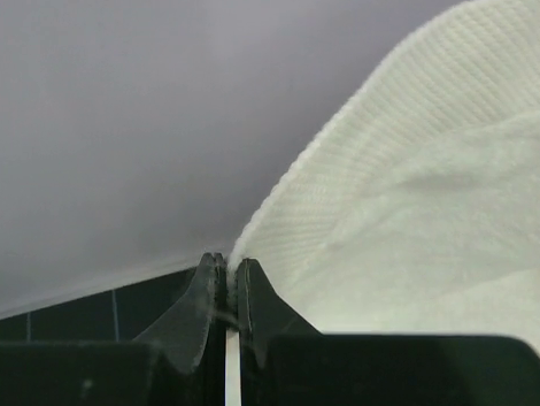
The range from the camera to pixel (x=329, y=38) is 0.316 meters.
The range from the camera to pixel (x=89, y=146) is 0.335 meters.
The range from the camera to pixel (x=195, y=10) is 0.269 meters.
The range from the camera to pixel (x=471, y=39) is 0.218 meters.
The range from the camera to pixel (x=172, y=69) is 0.299 meters.
